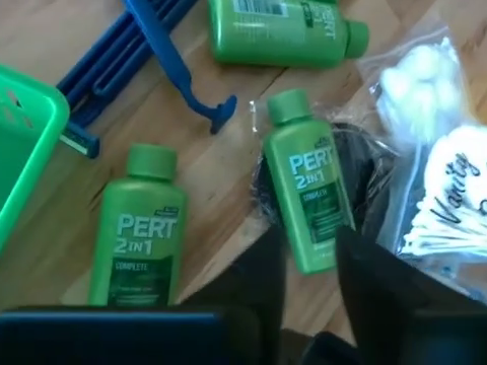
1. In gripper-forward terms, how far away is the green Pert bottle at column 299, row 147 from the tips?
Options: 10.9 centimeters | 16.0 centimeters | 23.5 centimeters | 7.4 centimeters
7.4 centimeters
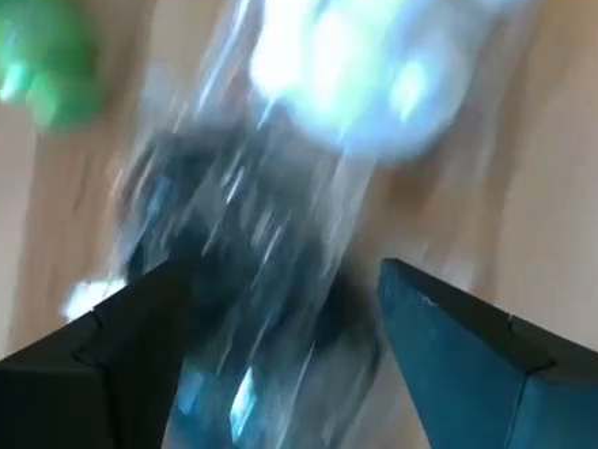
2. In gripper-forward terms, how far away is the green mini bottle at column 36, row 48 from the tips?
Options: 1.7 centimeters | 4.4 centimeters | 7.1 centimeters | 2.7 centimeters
7.1 centimeters
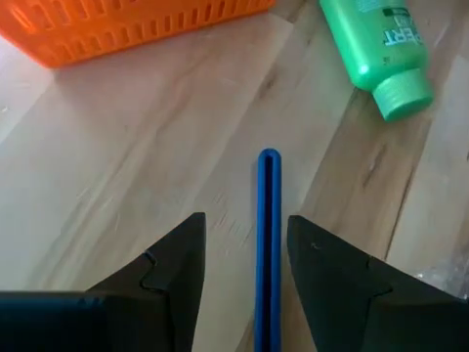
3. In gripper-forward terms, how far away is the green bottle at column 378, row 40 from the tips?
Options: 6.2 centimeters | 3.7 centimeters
6.2 centimeters
